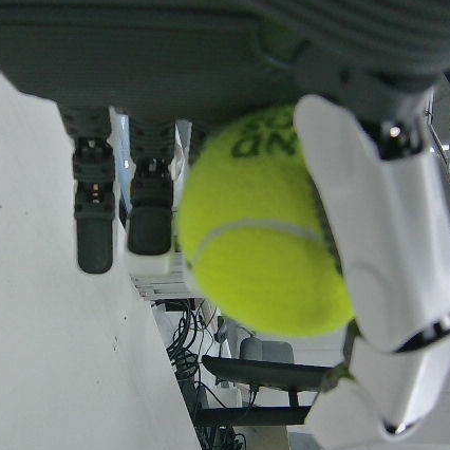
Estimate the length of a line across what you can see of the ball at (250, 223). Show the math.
Actual size ≈ 4.9 cm
Edge pixels: (223, 129), (283, 336)
Size in pixels = √((283 − 223)² + (336 − 129)²) = 216 px
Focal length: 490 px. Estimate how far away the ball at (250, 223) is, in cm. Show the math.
Distance = focal length × actual size ÷ size in pixels = 490 × 4.9 ÷ 216 = 11.1 cm
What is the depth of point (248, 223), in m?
0.104
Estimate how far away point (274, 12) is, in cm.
6.4
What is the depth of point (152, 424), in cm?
73.3
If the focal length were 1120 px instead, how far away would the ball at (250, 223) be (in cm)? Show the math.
Distance = focal length × actual size ÷ size in pixels = 1120 × 4.9 ÷ 216 = 25.4 cm
